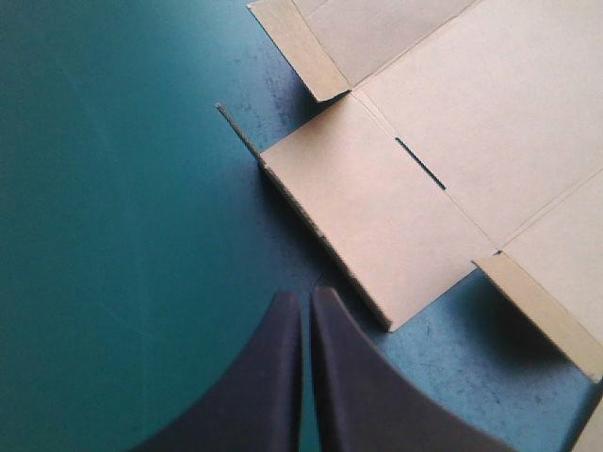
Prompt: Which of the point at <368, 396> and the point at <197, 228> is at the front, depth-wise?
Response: the point at <368, 396>

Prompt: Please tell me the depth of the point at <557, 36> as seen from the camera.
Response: about 39.6 cm

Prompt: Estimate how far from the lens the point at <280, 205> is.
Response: about 38.3 cm

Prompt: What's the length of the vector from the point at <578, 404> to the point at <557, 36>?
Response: about 28.9 cm

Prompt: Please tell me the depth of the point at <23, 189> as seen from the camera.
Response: about 41.9 cm

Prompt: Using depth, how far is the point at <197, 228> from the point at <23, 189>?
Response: about 16.8 cm

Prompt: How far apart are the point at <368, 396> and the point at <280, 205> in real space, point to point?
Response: about 31.4 cm

